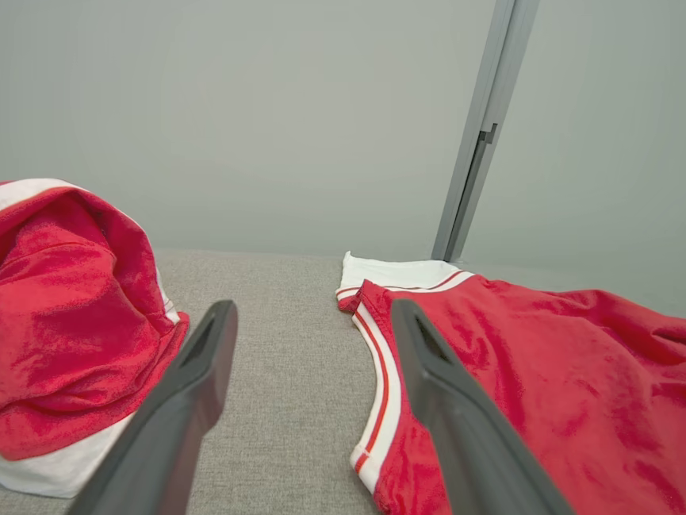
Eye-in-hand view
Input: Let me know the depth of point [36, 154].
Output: about 61.5 cm
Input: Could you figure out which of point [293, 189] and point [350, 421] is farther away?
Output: point [293, 189]
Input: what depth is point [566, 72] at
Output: about 67.3 cm
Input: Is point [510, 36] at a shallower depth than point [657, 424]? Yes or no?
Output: no
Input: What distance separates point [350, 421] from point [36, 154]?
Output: about 69.0 cm
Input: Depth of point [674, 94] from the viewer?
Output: about 70.3 cm
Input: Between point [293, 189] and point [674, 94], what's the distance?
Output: about 68.9 cm
